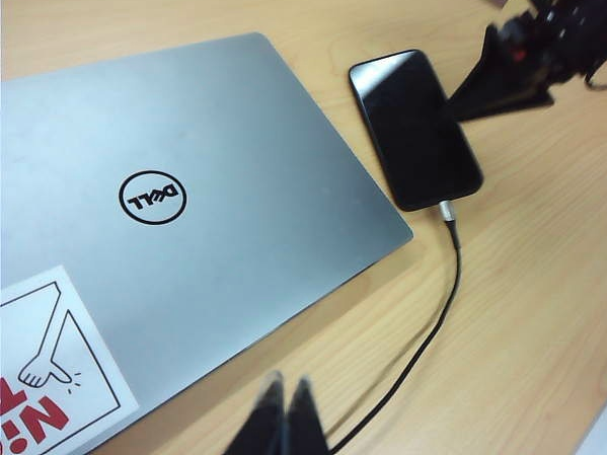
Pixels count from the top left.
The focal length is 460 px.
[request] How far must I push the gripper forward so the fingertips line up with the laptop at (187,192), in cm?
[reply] ~21.1 cm.
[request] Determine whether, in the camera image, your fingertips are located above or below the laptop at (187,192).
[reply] Below.
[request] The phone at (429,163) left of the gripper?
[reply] No.
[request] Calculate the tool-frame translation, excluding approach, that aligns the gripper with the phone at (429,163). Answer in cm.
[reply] 9.5 cm right / 8.8 cm down.
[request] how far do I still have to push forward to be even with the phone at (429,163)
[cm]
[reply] ~33.2 cm.
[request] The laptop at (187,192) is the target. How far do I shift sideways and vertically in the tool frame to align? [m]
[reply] 0.090 m left / 0.058 m down.
